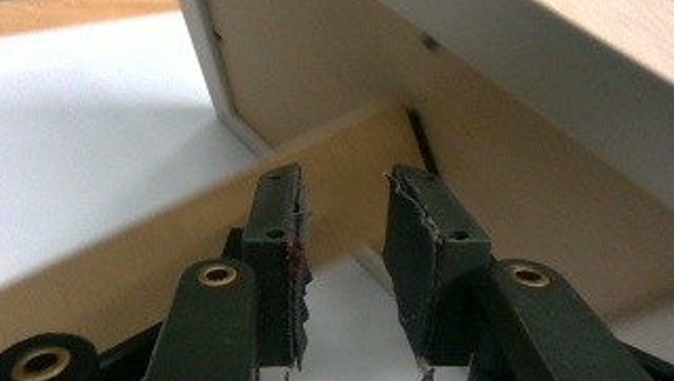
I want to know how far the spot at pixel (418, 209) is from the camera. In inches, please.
3.5 inches
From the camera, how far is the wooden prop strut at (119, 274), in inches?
6.0 inches
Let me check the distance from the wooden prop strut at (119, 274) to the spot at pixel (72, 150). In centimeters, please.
14.0 centimeters
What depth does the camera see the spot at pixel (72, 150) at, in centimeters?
25.6 centimeters
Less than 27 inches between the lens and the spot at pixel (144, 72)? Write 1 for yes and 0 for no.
1
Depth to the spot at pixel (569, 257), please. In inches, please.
5.9 inches
